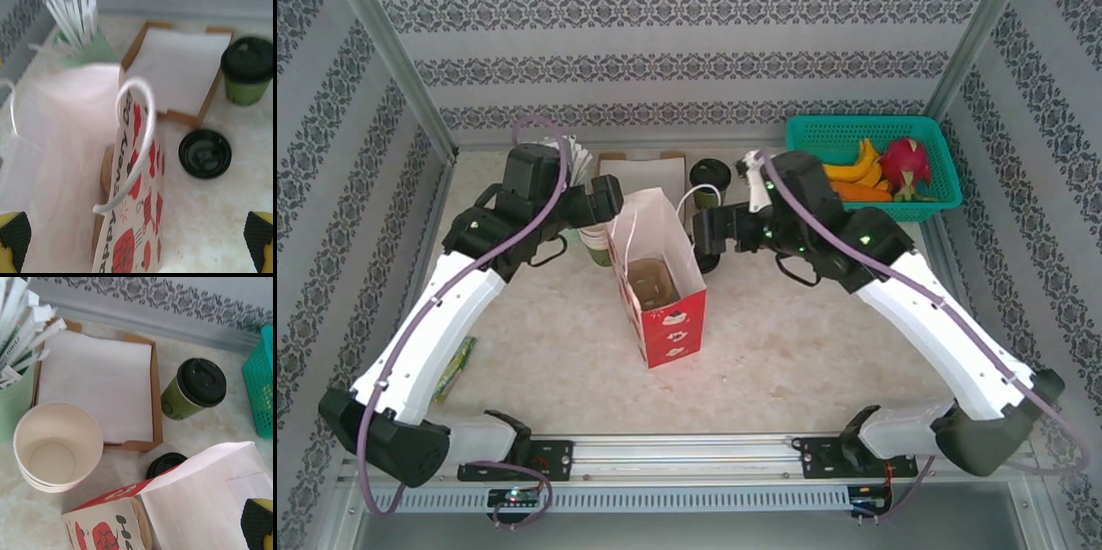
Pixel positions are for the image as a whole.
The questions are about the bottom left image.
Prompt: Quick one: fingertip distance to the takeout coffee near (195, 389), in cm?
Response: 32.4 centimetres

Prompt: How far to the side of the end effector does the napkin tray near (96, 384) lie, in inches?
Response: 1.6 inches left

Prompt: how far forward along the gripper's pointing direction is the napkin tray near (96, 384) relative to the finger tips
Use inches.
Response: 13.7 inches

